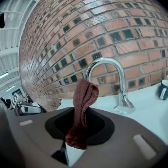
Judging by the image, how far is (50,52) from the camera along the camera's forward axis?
288mm

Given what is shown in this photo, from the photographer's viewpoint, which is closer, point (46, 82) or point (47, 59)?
point (47, 59)

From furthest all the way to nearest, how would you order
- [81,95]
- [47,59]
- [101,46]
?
[47,59]
[101,46]
[81,95]

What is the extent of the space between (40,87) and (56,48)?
68.4 cm

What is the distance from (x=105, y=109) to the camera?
257 millimetres

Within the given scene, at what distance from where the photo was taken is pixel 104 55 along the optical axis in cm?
20.7

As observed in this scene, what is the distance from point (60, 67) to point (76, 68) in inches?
4.79

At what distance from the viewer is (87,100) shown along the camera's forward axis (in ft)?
0.320

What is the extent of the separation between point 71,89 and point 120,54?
1.245 feet

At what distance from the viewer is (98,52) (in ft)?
0.681

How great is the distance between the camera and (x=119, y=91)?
0.637 ft

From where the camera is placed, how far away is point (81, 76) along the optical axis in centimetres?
29.9

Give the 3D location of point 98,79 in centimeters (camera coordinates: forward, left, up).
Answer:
(26.9, -8.1, 2.6)

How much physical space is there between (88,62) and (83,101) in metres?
0.212

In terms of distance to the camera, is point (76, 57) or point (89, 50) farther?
point (76, 57)

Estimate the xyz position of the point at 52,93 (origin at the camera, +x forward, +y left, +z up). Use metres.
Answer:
(0.525, 0.373, -0.117)

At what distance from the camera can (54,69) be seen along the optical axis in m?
0.350

